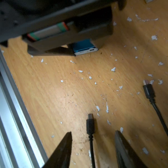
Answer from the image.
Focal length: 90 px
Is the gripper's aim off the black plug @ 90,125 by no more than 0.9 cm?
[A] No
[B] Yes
A
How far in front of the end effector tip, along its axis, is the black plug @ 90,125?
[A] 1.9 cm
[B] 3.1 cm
B
